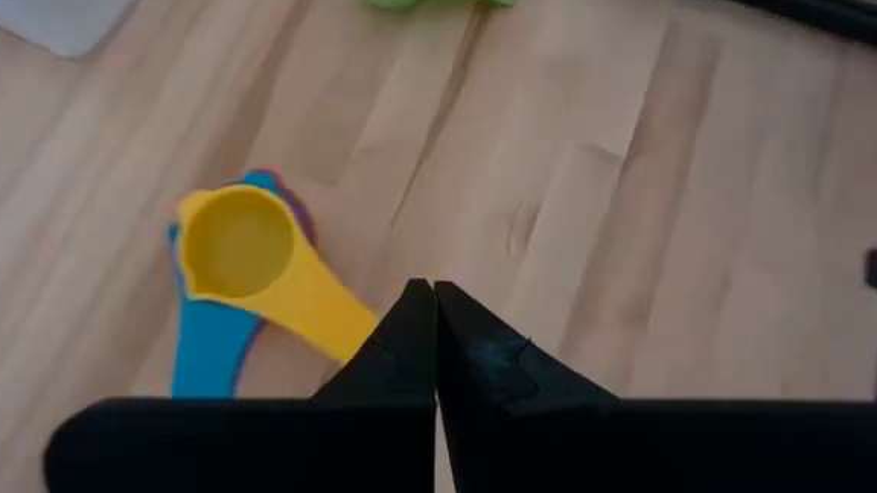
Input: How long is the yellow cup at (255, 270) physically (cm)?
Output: Around 10.4 cm.
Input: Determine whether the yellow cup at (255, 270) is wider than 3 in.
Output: No.
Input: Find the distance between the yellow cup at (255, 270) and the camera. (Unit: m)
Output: Around 0.274 m.
